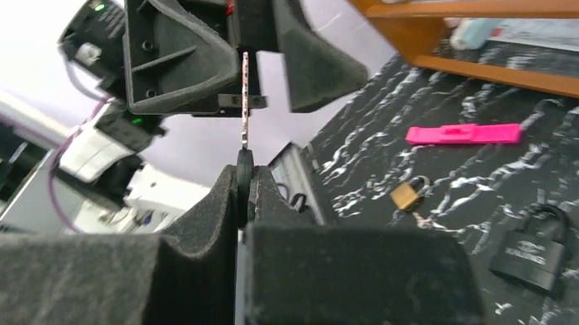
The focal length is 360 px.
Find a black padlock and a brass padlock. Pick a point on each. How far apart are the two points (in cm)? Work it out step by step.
Black padlock: pixel (526, 263), depth ≈ 34.0 cm
Brass padlock: pixel (410, 192), depth ≈ 51.5 cm
Difference in the image plane ≈ 5.7 cm
Depth difference = 51.5 - 34.0 = 17.5 cm
Distance = √(difference in the image plane² + depth difference²) = √(5.7² + 17.5²) = 18.4 cm
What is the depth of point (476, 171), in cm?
46.4
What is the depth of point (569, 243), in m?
0.346
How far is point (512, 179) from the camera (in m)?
0.423
